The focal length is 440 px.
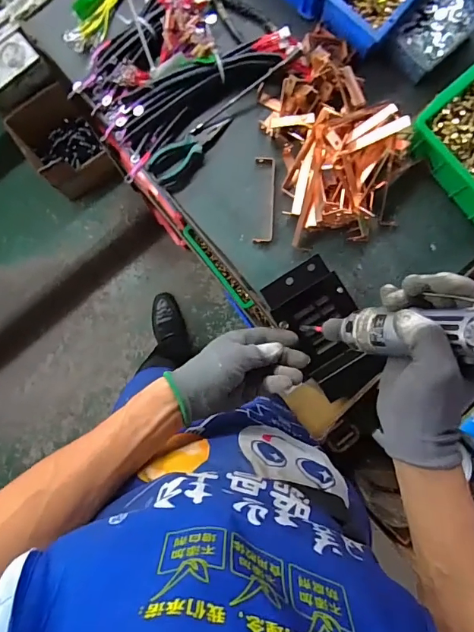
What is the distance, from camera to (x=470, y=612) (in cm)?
32.7

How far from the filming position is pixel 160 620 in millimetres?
214

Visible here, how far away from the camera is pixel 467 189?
644 mm

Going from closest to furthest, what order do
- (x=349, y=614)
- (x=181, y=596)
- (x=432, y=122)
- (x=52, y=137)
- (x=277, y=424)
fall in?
(x=181, y=596), (x=349, y=614), (x=277, y=424), (x=432, y=122), (x=52, y=137)

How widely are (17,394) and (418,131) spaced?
4.389 ft

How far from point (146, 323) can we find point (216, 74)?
2.892 feet

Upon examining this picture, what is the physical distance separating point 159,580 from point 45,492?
176 mm

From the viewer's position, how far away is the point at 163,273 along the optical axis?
1425mm

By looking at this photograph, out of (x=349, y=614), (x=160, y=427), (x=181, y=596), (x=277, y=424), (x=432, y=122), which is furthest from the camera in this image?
(x=432, y=122)

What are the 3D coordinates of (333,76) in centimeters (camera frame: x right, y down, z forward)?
(14.5, -36.3, 66.0)

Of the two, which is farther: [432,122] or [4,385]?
[4,385]

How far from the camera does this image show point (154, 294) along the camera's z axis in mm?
1416

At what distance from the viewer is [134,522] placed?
0.30 meters

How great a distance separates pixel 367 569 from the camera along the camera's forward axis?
0.32 m

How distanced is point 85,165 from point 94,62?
67.9cm

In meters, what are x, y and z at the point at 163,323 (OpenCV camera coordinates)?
(-0.234, 0.026, 1.394)

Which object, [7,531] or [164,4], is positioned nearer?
[7,531]

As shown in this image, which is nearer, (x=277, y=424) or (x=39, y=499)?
(x=39, y=499)

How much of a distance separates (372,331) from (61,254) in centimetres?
128.4

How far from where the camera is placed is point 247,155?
2.296ft

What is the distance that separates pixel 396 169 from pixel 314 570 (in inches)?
23.19

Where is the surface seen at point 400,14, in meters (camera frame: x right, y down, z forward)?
(0.236, -0.434, 0.628)

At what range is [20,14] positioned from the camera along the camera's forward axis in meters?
0.70
